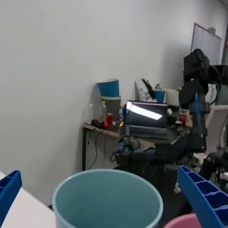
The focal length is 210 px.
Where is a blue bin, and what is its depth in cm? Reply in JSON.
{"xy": [105, 226], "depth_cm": 40.8}
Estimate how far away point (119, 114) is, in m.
2.07
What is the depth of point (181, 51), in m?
3.36
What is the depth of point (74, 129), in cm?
184.7
